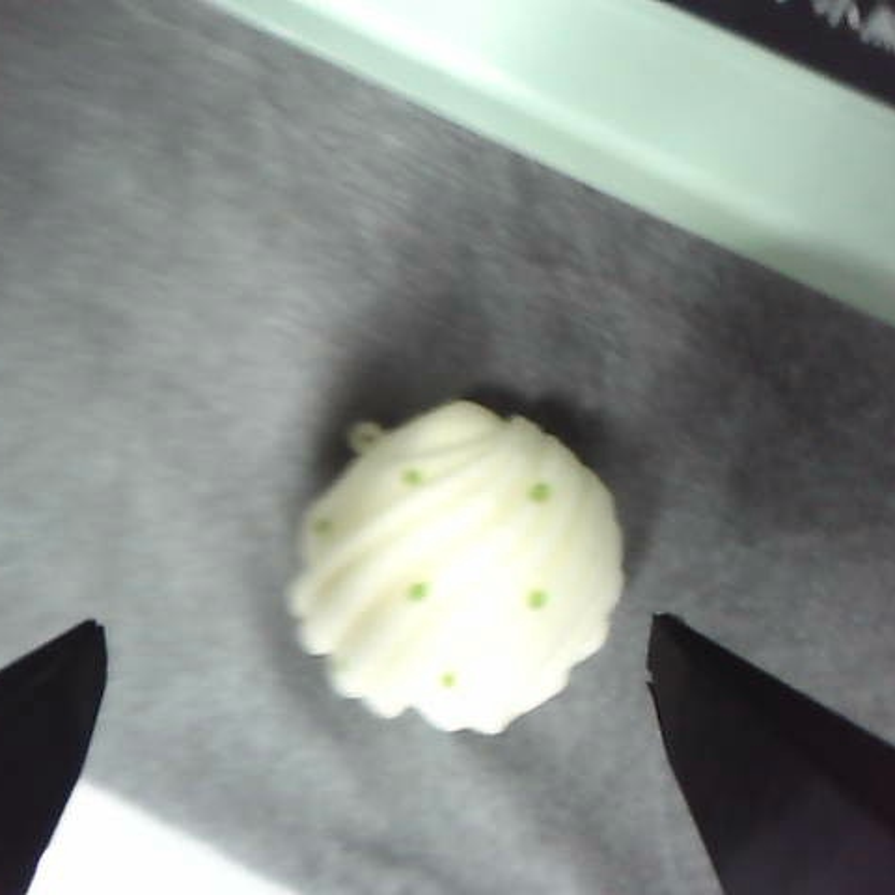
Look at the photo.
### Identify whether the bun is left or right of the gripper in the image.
Right.

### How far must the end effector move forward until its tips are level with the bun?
15 mm.

